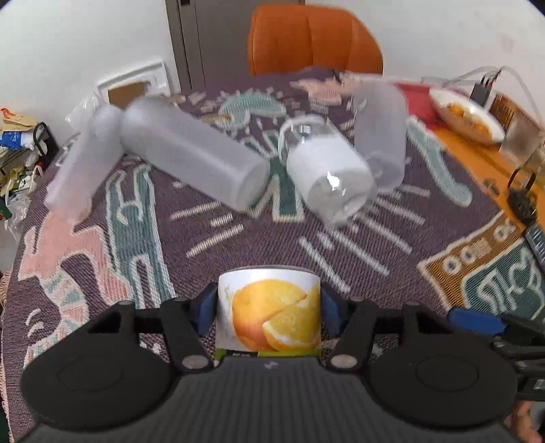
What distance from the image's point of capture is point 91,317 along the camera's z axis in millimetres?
177

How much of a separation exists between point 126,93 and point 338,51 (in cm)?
122.4

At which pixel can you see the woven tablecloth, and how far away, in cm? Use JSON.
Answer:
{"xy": [272, 245], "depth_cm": 22.3}

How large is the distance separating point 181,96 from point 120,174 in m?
0.220

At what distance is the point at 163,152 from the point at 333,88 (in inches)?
13.05

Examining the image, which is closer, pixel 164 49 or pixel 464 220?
pixel 464 220

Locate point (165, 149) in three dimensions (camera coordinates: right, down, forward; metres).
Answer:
(-0.109, -0.082, 0.239)

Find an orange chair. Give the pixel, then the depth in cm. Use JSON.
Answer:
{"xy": [313, 41], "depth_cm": 62.6}

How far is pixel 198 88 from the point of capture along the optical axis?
0.427 m

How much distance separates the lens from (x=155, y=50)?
111.4 cm

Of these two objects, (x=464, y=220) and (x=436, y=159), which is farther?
(x=436, y=159)

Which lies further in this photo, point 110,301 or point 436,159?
point 436,159

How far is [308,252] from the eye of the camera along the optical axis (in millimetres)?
219

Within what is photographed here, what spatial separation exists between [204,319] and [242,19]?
5.438ft

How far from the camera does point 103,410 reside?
3.4 cm

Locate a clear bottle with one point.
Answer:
[326, 170]

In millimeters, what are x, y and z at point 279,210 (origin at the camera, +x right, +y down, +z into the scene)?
(9, -17, 245)

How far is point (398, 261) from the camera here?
21.0 cm

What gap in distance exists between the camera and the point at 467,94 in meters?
0.448

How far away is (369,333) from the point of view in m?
0.074
